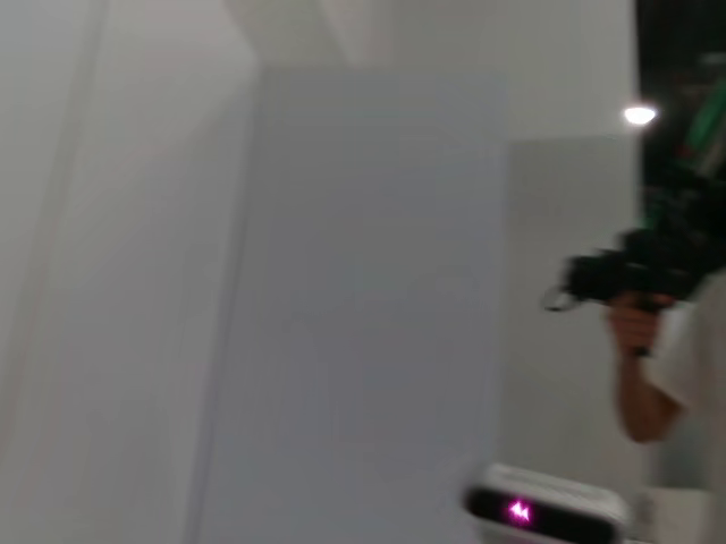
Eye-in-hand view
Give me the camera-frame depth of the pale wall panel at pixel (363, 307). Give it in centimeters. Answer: Roughly 97 centimeters.
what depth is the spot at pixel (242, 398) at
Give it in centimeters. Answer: Depth: 95 centimeters.
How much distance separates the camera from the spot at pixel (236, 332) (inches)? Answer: Estimated at 39 inches.
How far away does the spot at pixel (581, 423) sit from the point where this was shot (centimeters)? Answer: It's roughly 178 centimeters from the lens.
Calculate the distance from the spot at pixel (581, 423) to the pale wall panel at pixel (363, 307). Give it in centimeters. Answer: Best guess: 105 centimeters.
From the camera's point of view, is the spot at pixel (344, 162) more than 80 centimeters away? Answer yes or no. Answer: Yes.
